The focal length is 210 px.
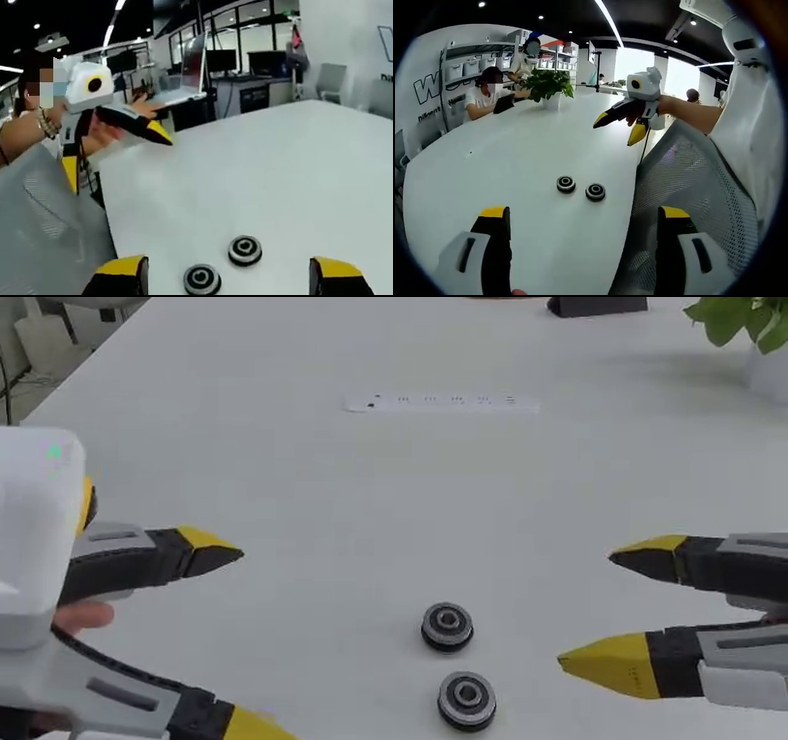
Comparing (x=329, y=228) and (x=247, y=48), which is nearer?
(x=329, y=228)

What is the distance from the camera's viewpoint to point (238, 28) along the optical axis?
3.803 meters

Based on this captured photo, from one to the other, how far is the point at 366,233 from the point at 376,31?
2.558 m

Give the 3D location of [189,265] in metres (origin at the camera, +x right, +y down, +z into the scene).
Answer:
(-0.015, 0.154, 0.238)

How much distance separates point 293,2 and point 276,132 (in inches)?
139.23

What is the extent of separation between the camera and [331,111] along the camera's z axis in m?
0.829

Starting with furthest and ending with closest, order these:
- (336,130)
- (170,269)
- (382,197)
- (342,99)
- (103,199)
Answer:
(342,99)
(336,130)
(103,199)
(382,197)
(170,269)

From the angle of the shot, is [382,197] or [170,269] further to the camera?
[382,197]

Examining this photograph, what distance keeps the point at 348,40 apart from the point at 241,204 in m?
2.547

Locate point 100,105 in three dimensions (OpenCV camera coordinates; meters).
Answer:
(-0.149, -0.065, 0.285)

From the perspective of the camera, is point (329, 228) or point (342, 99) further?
point (342, 99)

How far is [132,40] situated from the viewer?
4953mm

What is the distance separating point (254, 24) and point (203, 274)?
14.238ft

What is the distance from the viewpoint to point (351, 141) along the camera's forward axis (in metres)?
0.505

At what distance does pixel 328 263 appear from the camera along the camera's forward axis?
7.1 centimetres

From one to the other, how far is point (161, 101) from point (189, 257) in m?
0.642

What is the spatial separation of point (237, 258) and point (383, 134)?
736 mm

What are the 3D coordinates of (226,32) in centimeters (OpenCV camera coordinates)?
(57.2, -262.3, 409.1)

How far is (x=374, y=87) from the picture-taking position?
1.614m

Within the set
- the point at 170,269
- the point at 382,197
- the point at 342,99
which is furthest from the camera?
the point at 342,99

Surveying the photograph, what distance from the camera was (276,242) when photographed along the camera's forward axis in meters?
0.249

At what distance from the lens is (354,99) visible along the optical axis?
1.851 metres

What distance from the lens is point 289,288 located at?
17.8 cm
